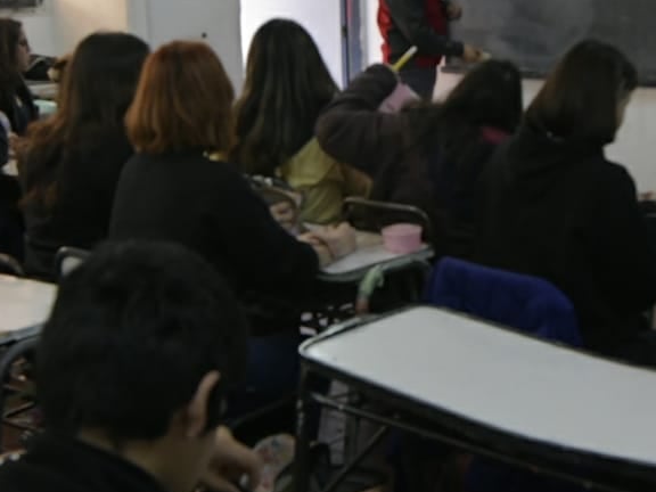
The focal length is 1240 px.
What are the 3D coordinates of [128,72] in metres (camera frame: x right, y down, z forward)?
(-0.52, -0.45, 3.26)

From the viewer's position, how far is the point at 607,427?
1789 mm

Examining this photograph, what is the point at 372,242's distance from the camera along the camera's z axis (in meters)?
3.14

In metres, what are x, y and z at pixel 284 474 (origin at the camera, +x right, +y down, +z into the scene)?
(-0.09, 0.48, 2.62)

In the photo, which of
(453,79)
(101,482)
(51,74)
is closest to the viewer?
(101,482)

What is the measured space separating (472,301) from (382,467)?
2.40 ft

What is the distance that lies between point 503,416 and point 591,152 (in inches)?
37.0

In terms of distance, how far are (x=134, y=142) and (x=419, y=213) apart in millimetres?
780

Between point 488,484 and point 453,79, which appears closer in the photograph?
point 488,484

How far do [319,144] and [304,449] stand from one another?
1.32m

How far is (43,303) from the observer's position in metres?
2.67

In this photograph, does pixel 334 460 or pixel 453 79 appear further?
pixel 453 79

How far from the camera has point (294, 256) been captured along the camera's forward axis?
272cm

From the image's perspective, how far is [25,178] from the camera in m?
3.34

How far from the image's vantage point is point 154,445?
108cm

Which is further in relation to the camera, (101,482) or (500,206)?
(500,206)

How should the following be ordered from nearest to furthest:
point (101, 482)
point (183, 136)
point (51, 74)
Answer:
point (101, 482) < point (183, 136) < point (51, 74)

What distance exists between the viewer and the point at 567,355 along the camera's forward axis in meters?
2.11

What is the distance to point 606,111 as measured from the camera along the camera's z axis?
2.59m

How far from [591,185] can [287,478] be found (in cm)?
88

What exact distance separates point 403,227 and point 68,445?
81.3 inches

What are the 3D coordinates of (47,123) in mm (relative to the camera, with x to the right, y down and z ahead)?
(-748, -328, 3372)

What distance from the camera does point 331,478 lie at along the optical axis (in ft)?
8.66
